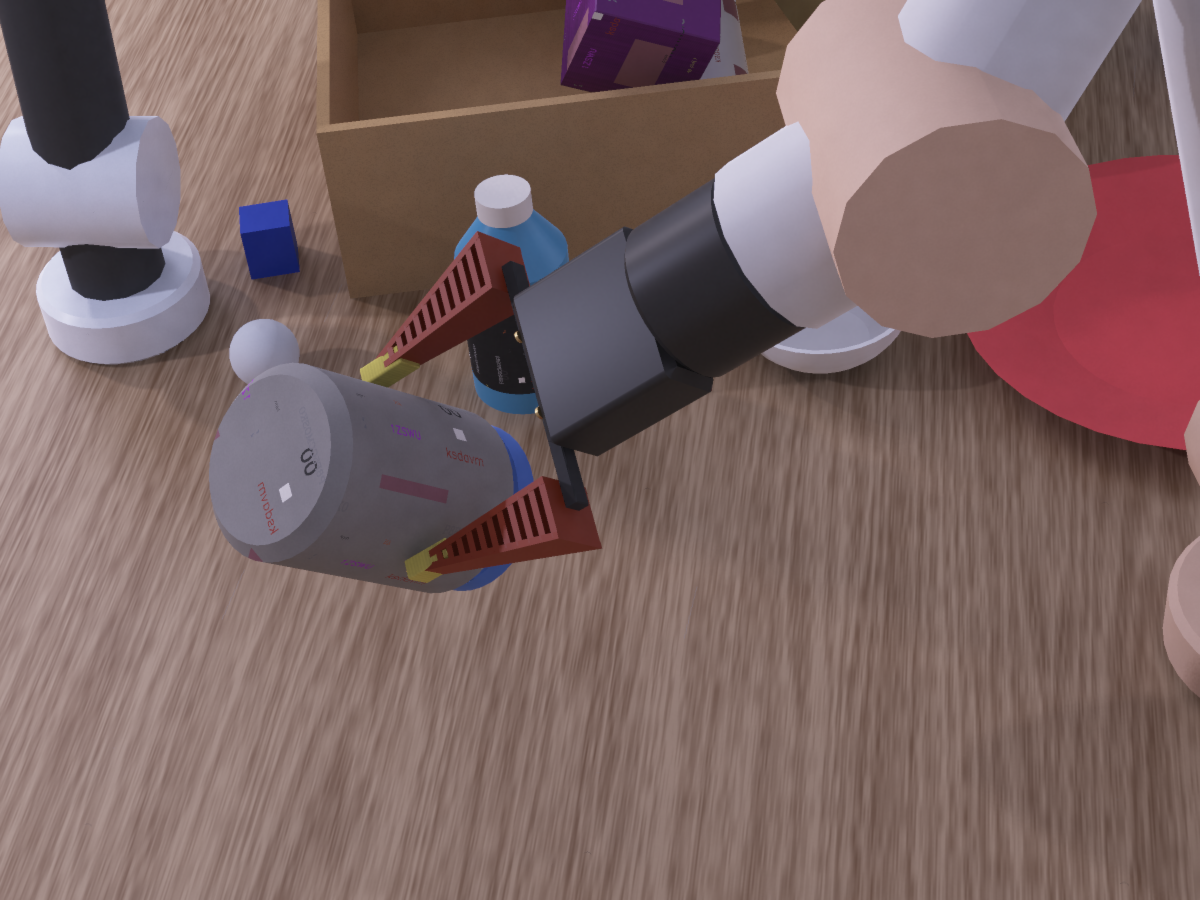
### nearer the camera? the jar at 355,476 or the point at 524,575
the jar at 355,476

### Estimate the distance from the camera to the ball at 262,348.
about 1.24 m

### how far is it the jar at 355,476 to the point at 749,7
about 0.77 m

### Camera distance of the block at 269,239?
about 1.33 m

